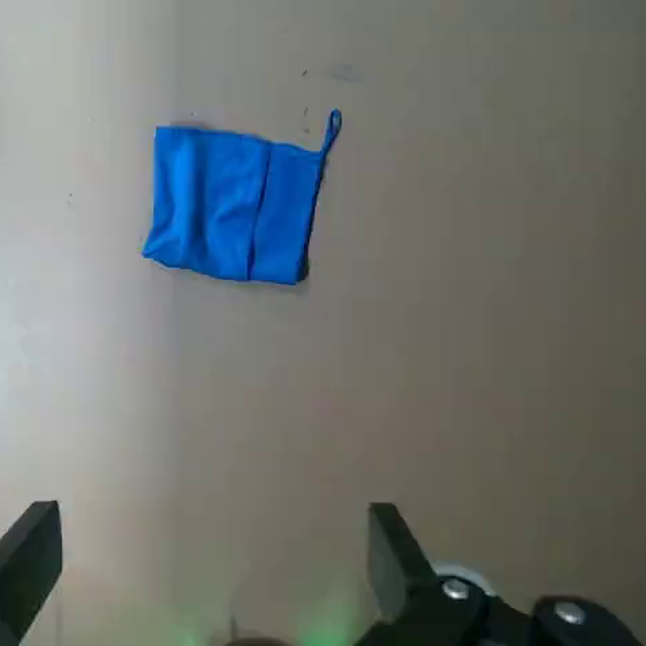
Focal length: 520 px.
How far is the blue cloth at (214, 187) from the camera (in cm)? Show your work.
Physical size ~ 16.8 cm
Endpoints: (156, 181), (315, 198)
Size in pixels = sqrt((315 - 156)**2 + (198 - 181)**2) = 160 px
Distance = focal length * physical size / size in pixels = 520 * 16.8 / 160 = 54.6 cm
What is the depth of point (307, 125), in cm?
54.1
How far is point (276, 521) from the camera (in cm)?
62.1
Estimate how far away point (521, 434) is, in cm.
59.2
